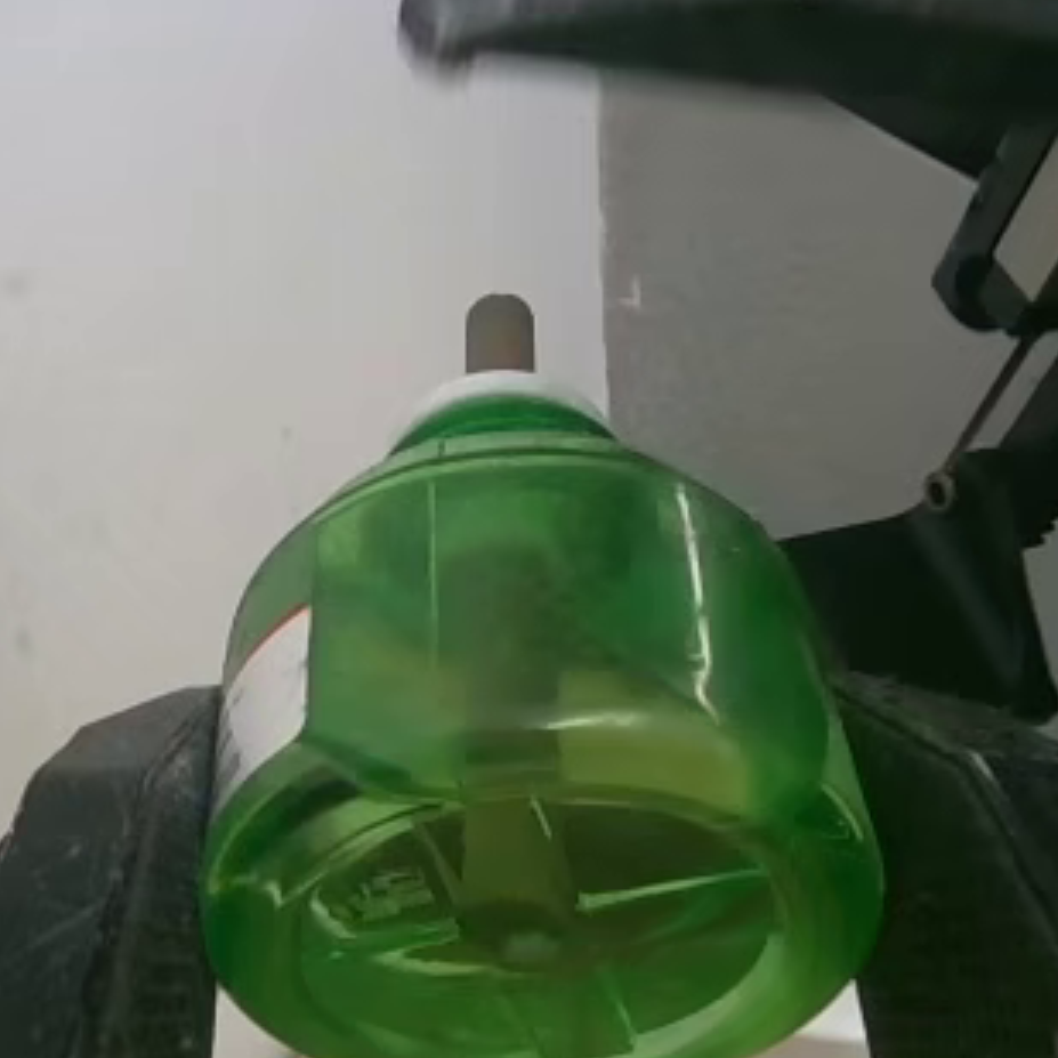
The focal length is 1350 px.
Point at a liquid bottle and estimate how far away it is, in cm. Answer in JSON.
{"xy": [522, 789], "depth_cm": 7.3}
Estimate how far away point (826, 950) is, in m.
0.081
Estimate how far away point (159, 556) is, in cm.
35.2
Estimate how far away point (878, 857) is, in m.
0.080
